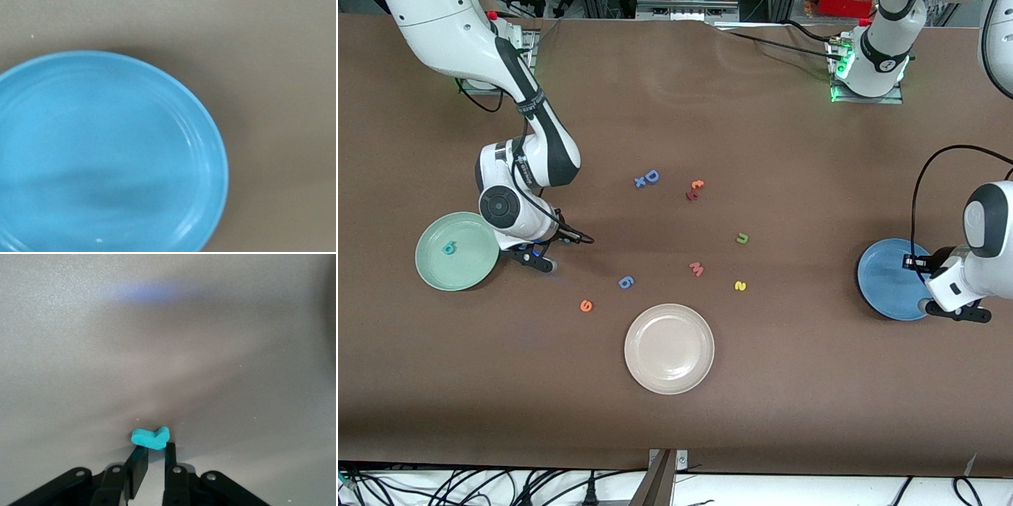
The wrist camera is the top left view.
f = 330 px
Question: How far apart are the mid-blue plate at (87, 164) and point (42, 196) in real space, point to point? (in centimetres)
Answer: 4.3 cm

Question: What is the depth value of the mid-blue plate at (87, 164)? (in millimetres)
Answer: 239 mm

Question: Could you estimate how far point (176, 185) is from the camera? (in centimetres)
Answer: 25.6 cm

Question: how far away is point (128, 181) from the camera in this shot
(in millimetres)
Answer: 250 mm

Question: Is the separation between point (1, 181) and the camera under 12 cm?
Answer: No

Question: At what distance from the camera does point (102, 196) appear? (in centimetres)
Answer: 24.9 cm

